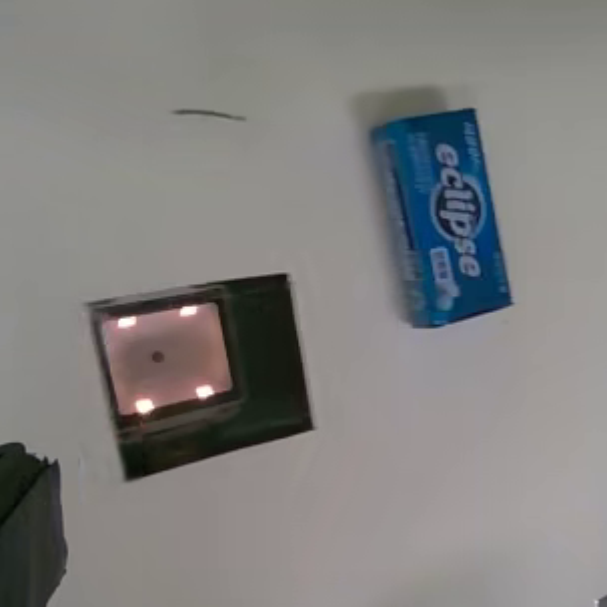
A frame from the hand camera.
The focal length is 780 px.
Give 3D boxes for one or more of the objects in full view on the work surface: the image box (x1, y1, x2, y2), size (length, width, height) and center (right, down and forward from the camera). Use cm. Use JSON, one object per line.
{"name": "blue eclipse mint box", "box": [371, 110, 513, 327], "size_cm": [7.4, 3.9, 2.4], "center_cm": [5.0, -3.1, 30.0]}

